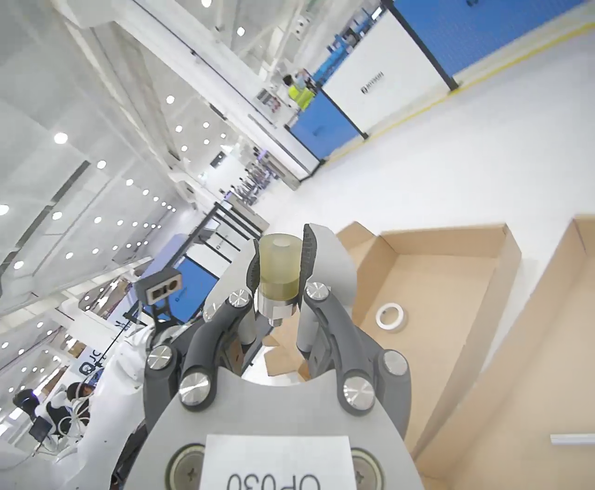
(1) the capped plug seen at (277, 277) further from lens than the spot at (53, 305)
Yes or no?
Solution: No.
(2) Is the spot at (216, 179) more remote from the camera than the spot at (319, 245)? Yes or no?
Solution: Yes.
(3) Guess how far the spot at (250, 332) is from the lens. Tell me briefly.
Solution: The scene depth at the spot at (250, 332) is 9 centimeters.
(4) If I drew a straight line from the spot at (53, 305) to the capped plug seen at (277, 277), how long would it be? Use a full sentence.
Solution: The Euclidean distance from the spot at (53, 305) to the capped plug seen at (277, 277) measures 628 centimeters.
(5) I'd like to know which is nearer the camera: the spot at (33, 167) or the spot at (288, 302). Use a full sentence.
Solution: Weighing the spot at (33, 167) against the spot at (288, 302) for camera distance, the nearer is the spot at (288, 302).
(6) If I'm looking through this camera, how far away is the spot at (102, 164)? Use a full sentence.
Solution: From the viewpoint of this photo, the spot at (102, 164) is 406 centimeters away.
